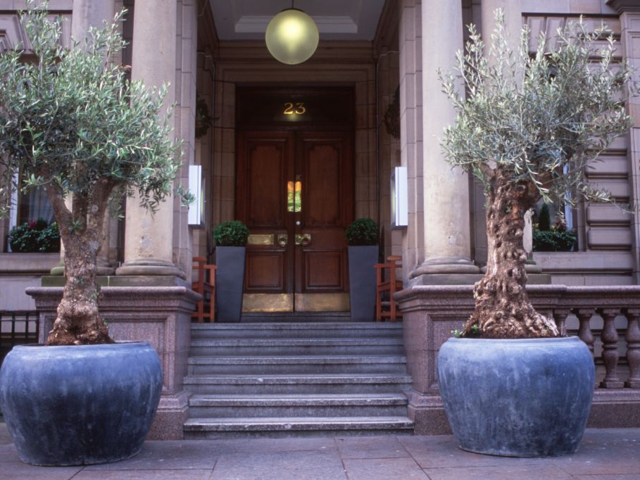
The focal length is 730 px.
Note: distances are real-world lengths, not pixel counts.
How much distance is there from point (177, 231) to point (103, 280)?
1256 millimetres

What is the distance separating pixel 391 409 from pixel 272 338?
87.5 inches

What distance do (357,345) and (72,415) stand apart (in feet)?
14.2

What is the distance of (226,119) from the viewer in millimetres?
13526

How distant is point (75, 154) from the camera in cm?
617

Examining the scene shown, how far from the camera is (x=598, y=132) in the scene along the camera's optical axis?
6.94 meters

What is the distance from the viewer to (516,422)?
615cm

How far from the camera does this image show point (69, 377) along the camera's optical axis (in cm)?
581

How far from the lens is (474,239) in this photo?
9.82m

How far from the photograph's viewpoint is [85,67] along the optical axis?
6423 millimetres

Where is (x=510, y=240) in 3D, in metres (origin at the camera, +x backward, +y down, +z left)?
(-6.82, 0.00, -1.76)

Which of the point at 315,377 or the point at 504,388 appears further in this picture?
the point at 315,377

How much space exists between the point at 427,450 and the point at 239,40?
921cm

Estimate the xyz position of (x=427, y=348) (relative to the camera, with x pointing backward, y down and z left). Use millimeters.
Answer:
(-7996, 1183, -1163)

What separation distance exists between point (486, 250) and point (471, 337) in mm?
3131

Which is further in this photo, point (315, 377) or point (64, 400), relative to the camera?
point (315, 377)

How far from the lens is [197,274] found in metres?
12.4

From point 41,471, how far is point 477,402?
11.9 feet

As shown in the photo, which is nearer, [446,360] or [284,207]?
[446,360]

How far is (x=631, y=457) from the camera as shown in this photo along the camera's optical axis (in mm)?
6352

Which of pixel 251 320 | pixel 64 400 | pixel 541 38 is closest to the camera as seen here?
pixel 64 400

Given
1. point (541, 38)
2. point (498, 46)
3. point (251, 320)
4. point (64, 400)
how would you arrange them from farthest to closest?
point (251, 320) → point (498, 46) → point (541, 38) → point (64, 400)

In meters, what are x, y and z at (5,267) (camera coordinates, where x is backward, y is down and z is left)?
(-10.72, 0.40, 4.62)
